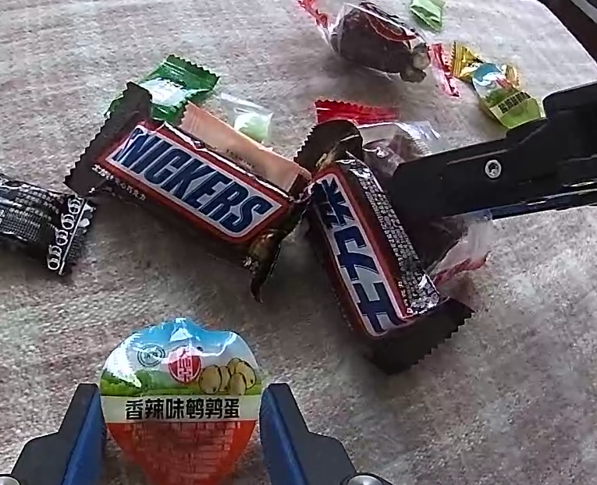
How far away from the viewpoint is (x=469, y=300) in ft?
0.591

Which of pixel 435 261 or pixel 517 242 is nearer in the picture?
pixel 435 261

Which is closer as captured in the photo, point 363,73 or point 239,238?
point 239,238

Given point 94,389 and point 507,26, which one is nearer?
point 94,389

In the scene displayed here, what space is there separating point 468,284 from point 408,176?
63 mm

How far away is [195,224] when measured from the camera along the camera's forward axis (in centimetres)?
14.0

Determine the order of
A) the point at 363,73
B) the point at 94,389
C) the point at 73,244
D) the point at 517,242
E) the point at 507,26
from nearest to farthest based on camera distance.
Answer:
1. the point at 94,389
2. the point at 73,244
3. the point at 517,242
4. the point at 363,73
5. the point at 507,26

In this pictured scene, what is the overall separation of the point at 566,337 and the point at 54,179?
220mm

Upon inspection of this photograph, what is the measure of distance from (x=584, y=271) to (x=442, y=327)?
0.457ft

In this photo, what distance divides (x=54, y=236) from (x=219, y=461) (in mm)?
83

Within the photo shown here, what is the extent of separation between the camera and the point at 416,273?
0.438 feet

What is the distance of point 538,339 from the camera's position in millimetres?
184

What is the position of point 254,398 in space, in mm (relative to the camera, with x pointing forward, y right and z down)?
(118, -10, 40)

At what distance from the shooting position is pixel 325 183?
0.146m

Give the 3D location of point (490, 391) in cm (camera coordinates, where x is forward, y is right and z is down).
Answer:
(16.3, 7.4, 5.3)

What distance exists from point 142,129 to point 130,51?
70mm

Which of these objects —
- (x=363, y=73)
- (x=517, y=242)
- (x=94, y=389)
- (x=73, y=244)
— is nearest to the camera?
(x=94, y=389)

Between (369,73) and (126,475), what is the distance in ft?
0.682

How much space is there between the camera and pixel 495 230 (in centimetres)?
20.7

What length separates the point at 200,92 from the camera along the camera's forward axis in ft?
0.601

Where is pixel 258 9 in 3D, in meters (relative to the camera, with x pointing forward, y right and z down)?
(0.233, -0.015, -0.123)

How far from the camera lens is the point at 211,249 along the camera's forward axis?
5.85 inches

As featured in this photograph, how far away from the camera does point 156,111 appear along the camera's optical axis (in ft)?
0.535
